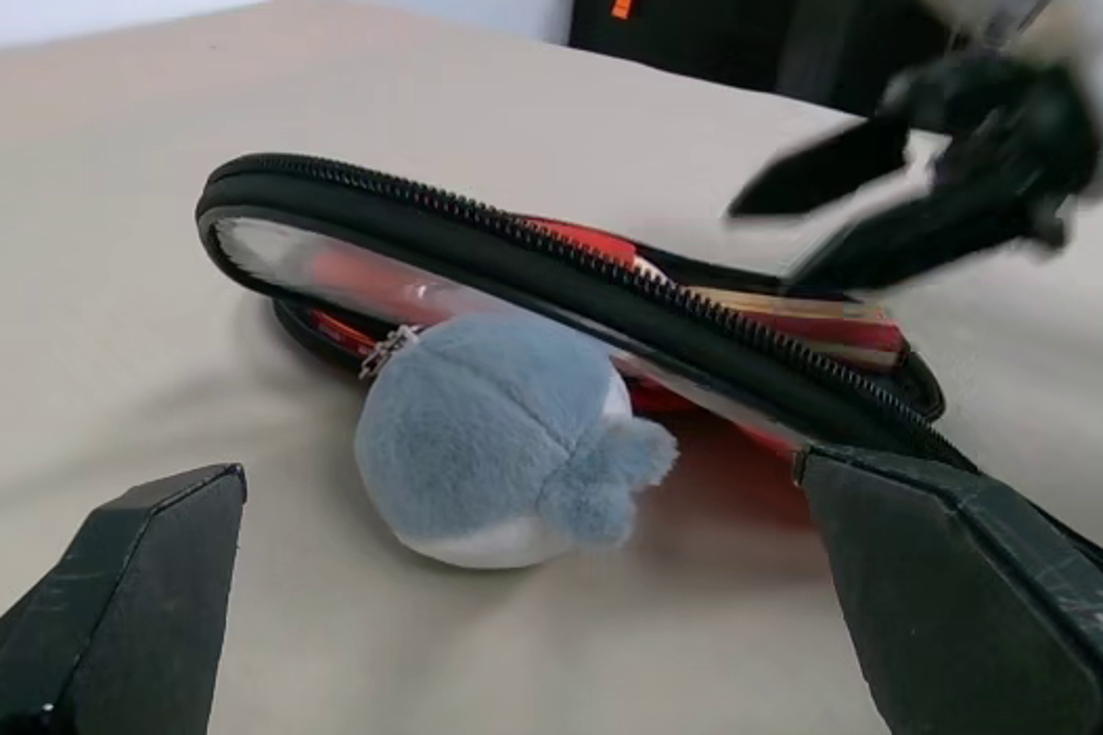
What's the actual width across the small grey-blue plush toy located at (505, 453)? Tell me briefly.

Probably around 7.1 centimetres.

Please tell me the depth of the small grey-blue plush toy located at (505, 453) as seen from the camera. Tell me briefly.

Roughly 19.6 centimetres.

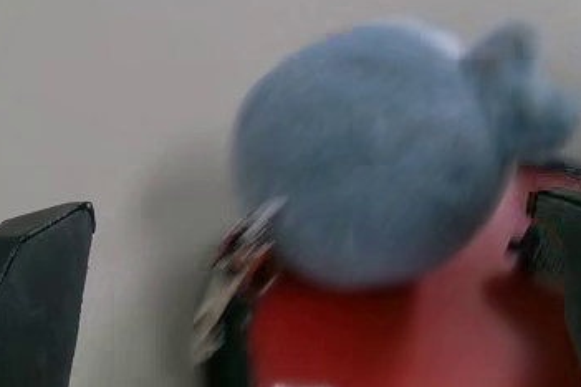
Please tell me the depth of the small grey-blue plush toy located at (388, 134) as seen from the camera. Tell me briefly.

Roughly 17.3 centimetres.

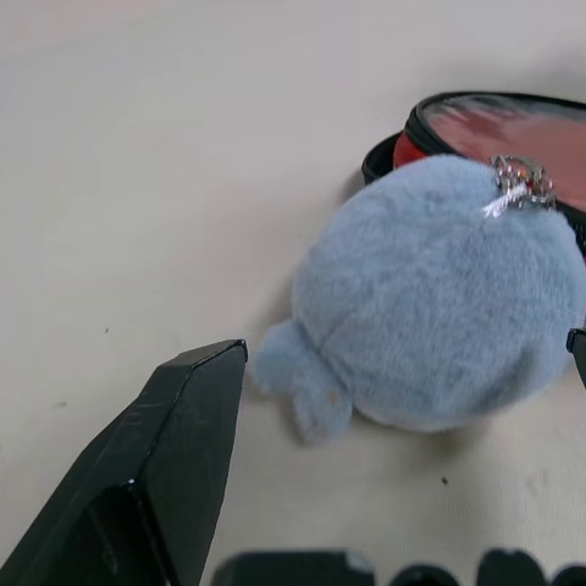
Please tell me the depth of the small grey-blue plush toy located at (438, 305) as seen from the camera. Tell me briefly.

Roughly 11.1 centimetres.

